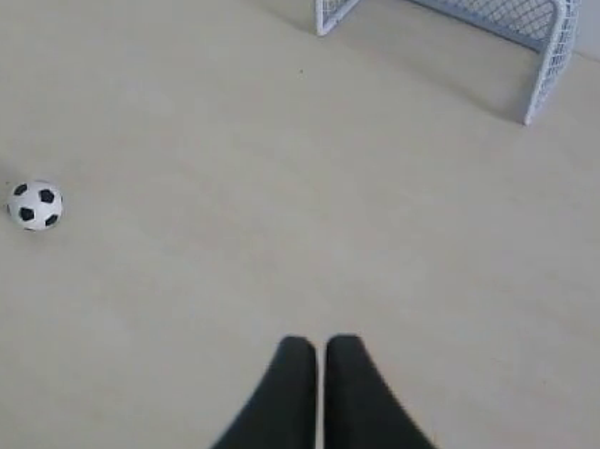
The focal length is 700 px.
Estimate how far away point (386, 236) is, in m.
0.494
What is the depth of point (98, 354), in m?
0.443
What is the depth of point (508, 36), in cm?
61.0
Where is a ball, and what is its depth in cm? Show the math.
Pixel: (36, 202)
Endpoints: (34, 181), (34, 230)
Size in the image = 230 - 181 = 49 px
True size: about 3.4 cm
Distance from the camera = focal length * true size / size in the image = 700 * 3.4 / 49 = 48.6 cm
